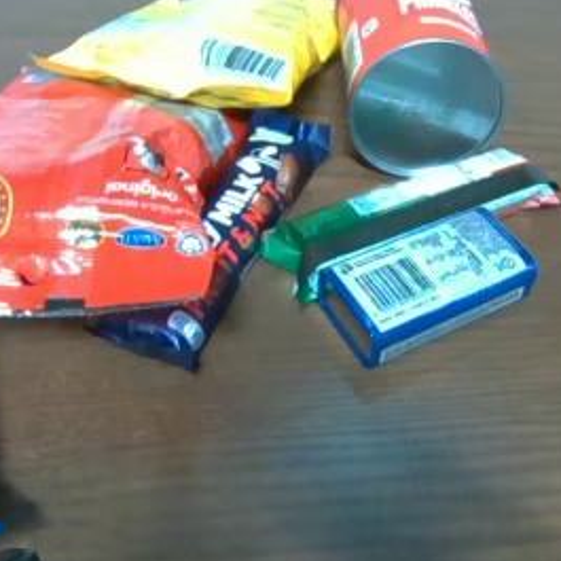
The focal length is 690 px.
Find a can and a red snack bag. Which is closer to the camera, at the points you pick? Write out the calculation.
Can: at (426, 81), depth ≈ 28.3 cm
Red snack bag: at (37, 221), depth ≈ 21.5 cm
Compare the depths: 21.5 < 28.3
Answer: red snack bag
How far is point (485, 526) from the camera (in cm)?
22.2
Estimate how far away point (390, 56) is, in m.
0.273
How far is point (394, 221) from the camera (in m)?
0.275
